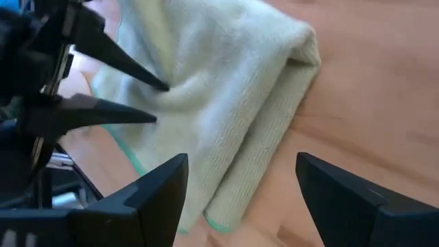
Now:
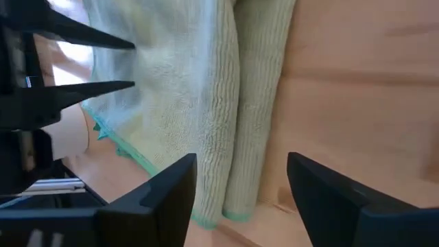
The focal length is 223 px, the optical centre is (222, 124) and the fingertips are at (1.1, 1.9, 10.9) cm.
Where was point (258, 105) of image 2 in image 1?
[264, 144]
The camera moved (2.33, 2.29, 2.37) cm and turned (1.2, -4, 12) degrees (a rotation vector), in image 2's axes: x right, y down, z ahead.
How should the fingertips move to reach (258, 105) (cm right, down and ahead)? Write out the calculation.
Same point in image 1: (264, 144)
Lens distortion: small
Corrected for the turn = (264, 144) rotated by (-1.2, 4, -12) degrees = (284, 138)
Parallax in y = 138 - 105 = 33 px
Pixels from centre = 138 - 124 = 14 px
Depth = (focal length * move down - pixels from centre * move ahead) / parallax = (223 * 2.29 - 14 * 2.37) / 33 = (510.67 - 33.18) / 33 = 477.49 / 33 = 14.5 cm
Right of the camera = (x - centre x) * depth / focal length = (258 - 222) * 14.5 / 223 = 2.3 cm
Down from the camera = (y - centre y) * depth / focal length = (105 - 124) * 14.5 / 223 = -1.2 cm
Offset = (right, down, depth) - fingertips = (2.3, -1.2, 14.5) - (1.1, 1.9, 10.9) = (1.2, -3.1, 3.6) cm
Would closing now pinch that exact spot? no
